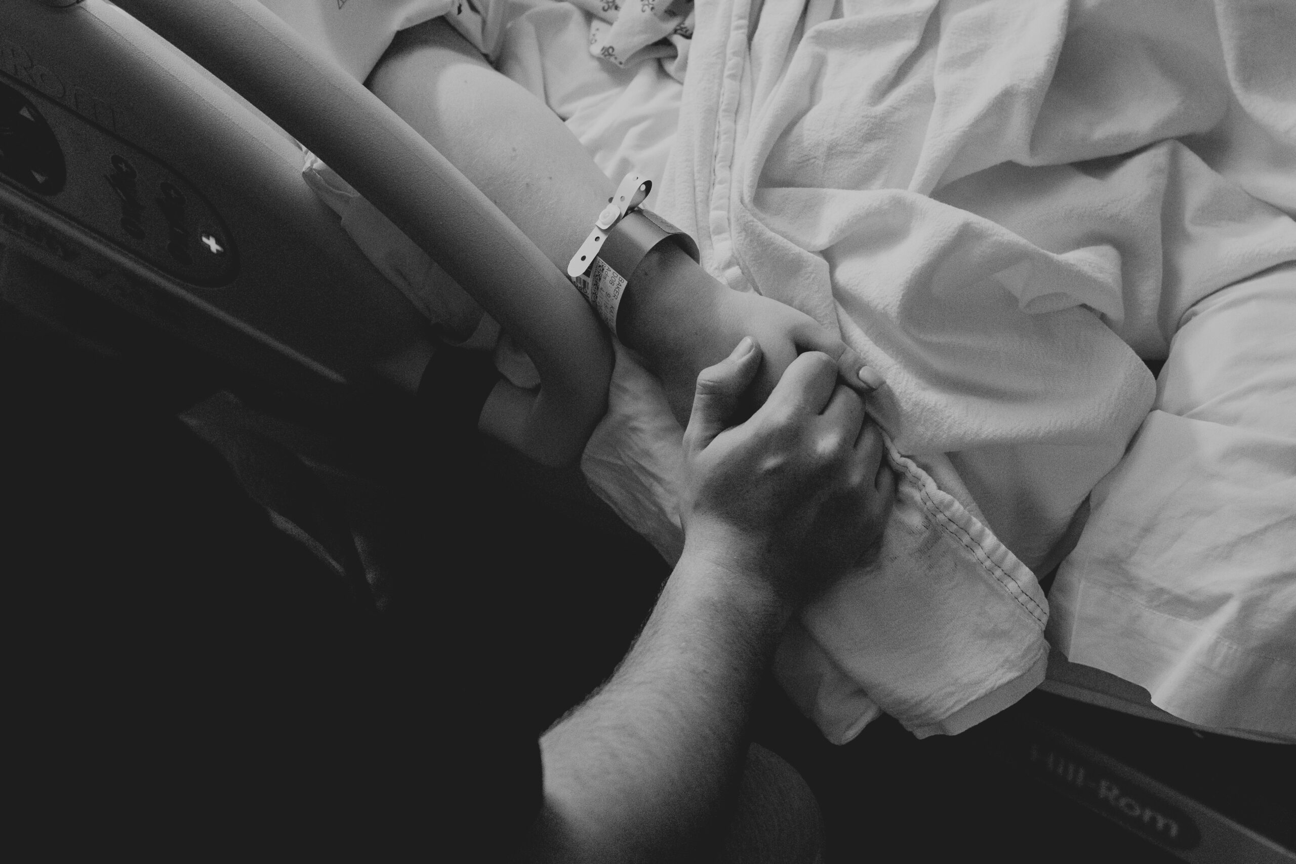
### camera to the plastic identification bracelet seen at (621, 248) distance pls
Approximately 21.4 in.

